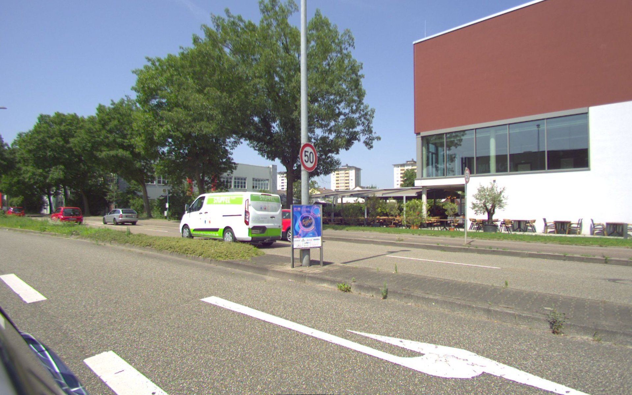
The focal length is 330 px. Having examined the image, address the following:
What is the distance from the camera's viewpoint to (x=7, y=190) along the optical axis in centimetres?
7390

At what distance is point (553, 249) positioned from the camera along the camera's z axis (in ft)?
37.8

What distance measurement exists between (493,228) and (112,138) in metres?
37.3

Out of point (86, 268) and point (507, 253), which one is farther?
point (507, 253)

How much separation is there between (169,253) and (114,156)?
30.9m

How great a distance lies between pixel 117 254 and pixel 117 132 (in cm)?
3204

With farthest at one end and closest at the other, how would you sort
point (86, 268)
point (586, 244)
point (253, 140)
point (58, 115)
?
point (58, 115), point (253, 140), point (586, 244), point (86, 268)

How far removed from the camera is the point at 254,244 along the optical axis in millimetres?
10523

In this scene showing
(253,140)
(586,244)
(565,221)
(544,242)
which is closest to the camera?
(586,244)

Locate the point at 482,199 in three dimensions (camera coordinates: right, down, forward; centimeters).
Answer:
(991, 20, 1896)

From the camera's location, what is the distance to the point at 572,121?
20.0 meters

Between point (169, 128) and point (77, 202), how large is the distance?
4585 cm

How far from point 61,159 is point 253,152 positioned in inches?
1527

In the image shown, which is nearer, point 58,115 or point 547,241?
point 547,241

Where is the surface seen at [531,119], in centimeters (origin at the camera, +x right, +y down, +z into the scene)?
(1391, -469, 2072)

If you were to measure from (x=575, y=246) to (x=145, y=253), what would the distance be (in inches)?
594

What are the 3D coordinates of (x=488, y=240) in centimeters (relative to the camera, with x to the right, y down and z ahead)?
(780, 189, 1446)

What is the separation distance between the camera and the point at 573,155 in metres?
34.4

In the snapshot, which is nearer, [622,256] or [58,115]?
[622,256]

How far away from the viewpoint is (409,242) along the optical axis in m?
14.2

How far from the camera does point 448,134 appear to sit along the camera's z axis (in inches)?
944

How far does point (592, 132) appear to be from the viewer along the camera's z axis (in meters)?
18.8

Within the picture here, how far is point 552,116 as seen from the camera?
1994 cm
